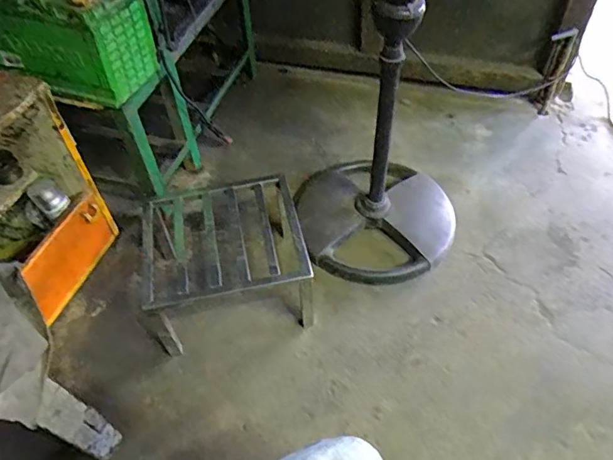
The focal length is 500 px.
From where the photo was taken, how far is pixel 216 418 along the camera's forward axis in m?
1.020

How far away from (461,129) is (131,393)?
1.212 metres

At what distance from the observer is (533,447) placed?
96.3 cm

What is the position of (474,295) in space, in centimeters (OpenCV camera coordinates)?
(40.6, 15.7, 119.6)

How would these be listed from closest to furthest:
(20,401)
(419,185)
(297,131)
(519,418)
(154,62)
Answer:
(20,401), (519,418), (154,62), (419,185), (297,131)

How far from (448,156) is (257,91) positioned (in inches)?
24.61

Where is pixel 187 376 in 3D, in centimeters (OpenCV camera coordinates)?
(-25.5, 31.3, 106.3)

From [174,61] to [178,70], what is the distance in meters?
0.045

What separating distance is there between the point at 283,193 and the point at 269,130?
0.424 metres

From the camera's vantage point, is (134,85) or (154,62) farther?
(154,62)

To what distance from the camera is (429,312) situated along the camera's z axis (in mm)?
1162

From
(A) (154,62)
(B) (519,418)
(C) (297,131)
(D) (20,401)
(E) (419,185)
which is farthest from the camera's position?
(C) (297,131)

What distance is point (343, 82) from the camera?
5.219ft

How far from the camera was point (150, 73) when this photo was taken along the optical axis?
113.6 centimetres

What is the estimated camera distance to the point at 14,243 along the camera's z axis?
1271 millimetres

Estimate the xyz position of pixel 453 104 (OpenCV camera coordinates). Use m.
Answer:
(0.490, -0.417, 1.647)

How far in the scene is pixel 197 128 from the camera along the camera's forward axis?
4.683ft

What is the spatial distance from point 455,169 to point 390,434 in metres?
0.769

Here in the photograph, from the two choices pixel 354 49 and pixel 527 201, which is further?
pixel 354 49

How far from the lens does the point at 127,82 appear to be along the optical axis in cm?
102.3

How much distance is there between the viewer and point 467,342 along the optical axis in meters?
1.116

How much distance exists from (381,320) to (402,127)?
0.669 meters

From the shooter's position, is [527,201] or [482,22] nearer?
[527,201]
